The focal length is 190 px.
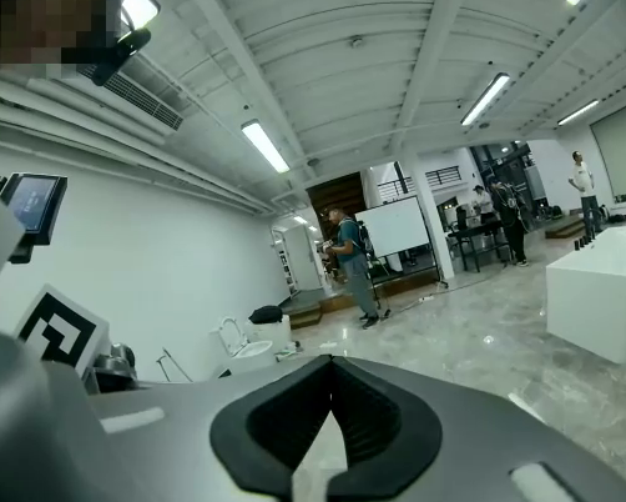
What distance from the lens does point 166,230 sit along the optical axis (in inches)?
74.05

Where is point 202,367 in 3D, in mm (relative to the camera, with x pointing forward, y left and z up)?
(1740, 1252, -1258)

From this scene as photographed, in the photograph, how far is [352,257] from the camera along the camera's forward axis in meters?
2.274

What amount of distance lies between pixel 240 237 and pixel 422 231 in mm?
3235

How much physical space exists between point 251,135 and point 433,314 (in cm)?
285.7

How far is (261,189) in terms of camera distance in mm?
3659

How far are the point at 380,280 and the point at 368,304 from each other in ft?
4.443

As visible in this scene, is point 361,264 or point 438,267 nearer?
point 361,264

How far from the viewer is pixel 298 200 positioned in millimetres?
4518

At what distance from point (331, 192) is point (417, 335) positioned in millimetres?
3468

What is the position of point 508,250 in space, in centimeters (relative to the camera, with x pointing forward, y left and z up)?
(258.6, -380.3, 7.6)

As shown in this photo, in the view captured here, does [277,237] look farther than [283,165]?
Yes

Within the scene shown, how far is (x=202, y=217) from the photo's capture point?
2.558 m

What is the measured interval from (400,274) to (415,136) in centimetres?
267.8

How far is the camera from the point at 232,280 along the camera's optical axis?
2.849 m

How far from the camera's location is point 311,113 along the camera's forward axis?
2057 millimetres

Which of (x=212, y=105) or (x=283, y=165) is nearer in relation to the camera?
(x=212, y=105)

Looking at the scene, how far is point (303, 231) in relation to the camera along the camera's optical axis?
4.550 m

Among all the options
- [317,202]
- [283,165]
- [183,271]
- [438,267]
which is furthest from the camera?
[317,202]

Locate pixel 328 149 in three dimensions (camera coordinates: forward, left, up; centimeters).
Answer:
(256.6, -20.2, 147.6)

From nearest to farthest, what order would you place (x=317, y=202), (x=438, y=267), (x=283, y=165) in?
(x=283, y=165) → (x=438, y=267) → (x=317, y=202)

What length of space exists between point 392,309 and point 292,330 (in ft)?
5.676

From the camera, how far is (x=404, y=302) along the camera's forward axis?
2.679m
